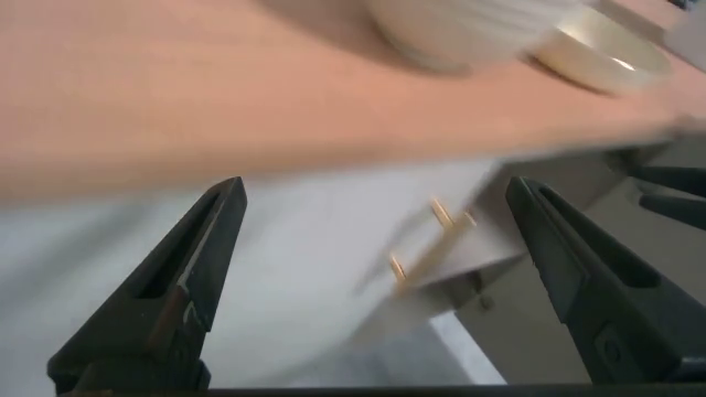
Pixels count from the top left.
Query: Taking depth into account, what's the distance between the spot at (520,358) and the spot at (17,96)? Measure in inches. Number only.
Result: 34.9
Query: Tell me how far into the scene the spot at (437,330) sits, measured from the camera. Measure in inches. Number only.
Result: 39.7
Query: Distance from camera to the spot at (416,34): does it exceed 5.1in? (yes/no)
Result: yes
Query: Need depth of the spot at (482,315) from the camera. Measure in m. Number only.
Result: 0.832
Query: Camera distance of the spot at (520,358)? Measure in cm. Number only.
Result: 77.1
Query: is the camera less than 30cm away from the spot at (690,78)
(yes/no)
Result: no
